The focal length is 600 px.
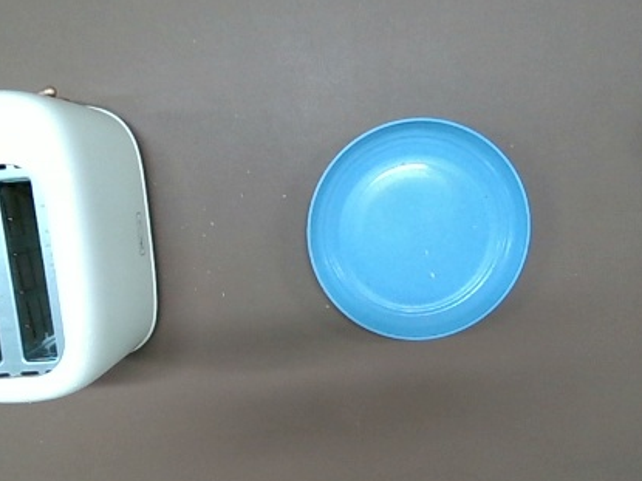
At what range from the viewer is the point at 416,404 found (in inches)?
22.83

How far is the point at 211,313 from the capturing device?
573 mm

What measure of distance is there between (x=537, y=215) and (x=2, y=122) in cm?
44.7

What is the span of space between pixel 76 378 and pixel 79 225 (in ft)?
0.359

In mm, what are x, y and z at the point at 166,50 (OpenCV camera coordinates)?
(-140, -171, 550)

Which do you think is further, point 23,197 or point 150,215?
point 150,215

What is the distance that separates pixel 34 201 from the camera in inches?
15.87

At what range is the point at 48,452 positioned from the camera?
1.931 feet

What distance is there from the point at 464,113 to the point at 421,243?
0.401ft

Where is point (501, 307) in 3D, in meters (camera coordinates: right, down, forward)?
(0.171, 0.064, 0.570)

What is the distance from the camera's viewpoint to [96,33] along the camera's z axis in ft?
1.800

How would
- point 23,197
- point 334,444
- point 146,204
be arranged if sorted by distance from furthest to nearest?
point 334,444, point 146,204, point 23,197

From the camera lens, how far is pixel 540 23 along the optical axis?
0.545 meters

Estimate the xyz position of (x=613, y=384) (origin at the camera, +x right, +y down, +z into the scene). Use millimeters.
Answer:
(281, 139, 576)

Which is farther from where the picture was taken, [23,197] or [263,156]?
[263,156]

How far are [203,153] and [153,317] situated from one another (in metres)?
0.160

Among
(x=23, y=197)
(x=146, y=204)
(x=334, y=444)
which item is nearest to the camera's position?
(x=23, y=197)

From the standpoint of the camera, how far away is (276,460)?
587 mm

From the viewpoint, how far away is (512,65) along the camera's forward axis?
0.549 m

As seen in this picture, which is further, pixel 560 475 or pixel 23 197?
pixel 560 475

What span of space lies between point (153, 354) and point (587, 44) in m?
0.489

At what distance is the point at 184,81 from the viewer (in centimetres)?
55.2

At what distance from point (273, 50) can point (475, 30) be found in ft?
0.588
